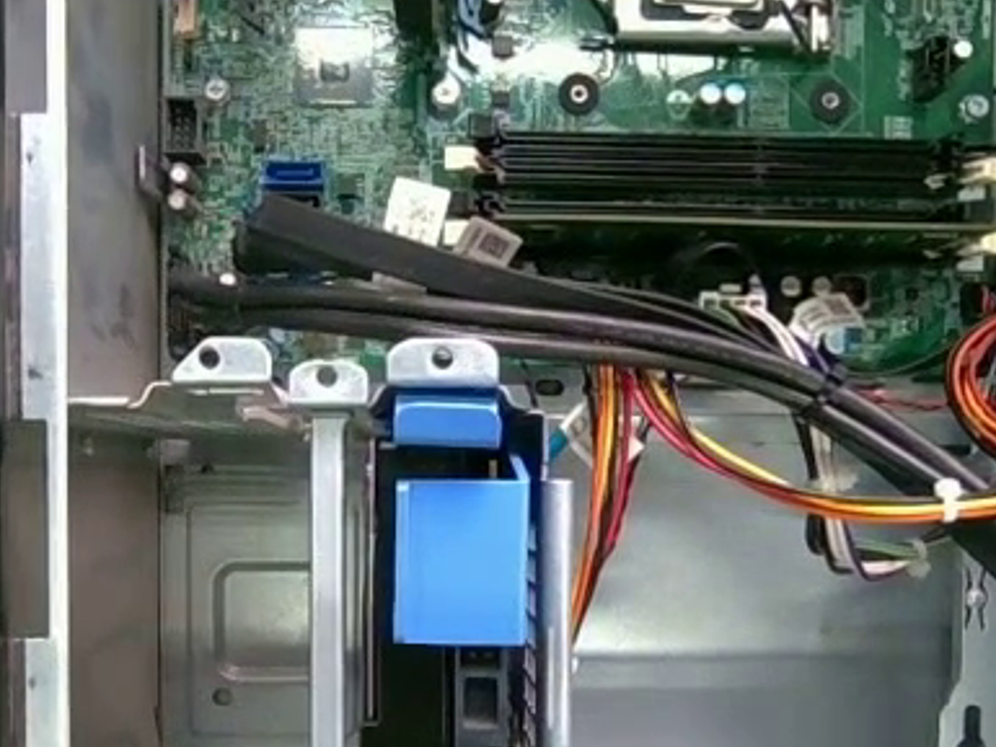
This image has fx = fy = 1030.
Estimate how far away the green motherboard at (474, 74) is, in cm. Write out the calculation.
Real span ~ 24.6 cm
Edges: (164, 74), (994, 74)
Span in the image = 994 - 164 = 830 px
Depth = focal length * real span / span in the image = 1030 * 24.6 / 830 = 30.5 cm
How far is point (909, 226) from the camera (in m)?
0.266
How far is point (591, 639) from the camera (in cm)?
31.9
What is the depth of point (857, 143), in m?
0.295
